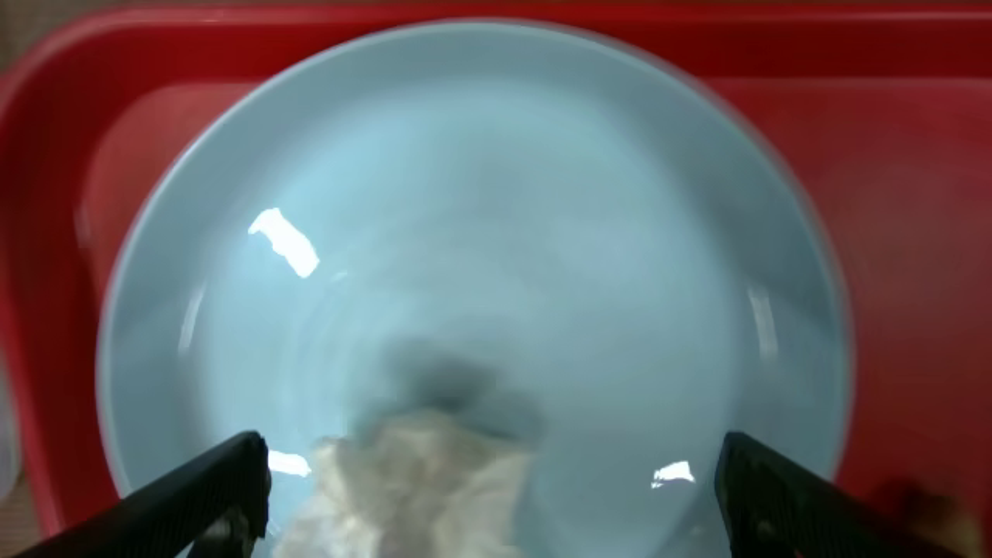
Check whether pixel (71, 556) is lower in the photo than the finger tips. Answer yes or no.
yes
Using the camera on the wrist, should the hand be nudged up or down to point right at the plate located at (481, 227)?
up
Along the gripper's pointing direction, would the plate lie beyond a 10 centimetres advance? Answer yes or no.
no
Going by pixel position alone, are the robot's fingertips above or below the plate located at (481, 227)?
below
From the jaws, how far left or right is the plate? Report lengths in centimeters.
0.3 centimetres left
